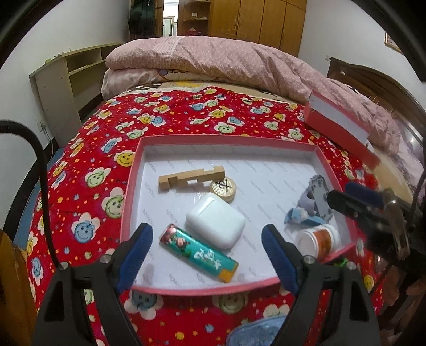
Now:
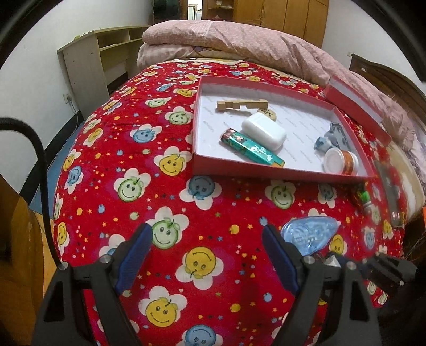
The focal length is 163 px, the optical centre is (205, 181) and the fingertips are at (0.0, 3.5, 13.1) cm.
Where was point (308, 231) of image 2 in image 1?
[260, 333]
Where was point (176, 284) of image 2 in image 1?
out of view
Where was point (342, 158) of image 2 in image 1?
[315, 244]
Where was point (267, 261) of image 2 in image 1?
out of view
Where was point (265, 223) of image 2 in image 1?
[211, 329]
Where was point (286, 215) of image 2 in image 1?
[236, 320]
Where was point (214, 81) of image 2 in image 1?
[158, 141]
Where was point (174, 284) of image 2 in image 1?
out of view
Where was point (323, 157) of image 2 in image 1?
[295, 235]
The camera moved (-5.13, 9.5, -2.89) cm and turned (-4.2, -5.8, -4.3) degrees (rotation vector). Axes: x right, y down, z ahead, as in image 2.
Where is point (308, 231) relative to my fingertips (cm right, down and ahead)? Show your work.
Match in image 1: (260, 333)
Lens distortion: too large to triangulate
Estimated depth ≈ 13.6 cm
Right of the camera ≈ 10.4 cm
Down from the camera ≈ 5.0 cm
From the fingertips = (right, down, depth) − fingertips = (10.4, 5.0, 13.6) − (0.0, 3.5, 13.1) = (10.4, 1.5, 0.5) cm
Between the fingers? no
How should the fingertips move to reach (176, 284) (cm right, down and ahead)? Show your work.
Match in image 1: out of view, so can't triangulate
Estimated depth ≈ 11.8 cm
Right of the camera ≈ -2.5 cm
Down from the camera ≈ 8.7 cm
From the fingertips = (right, down, depth) − fingertips = (-2.5, 8.7, 11.8) − (0.0, 3.5, 13.1) = (-2.5, 5.2, -1.3) cm
Between the fingers? no
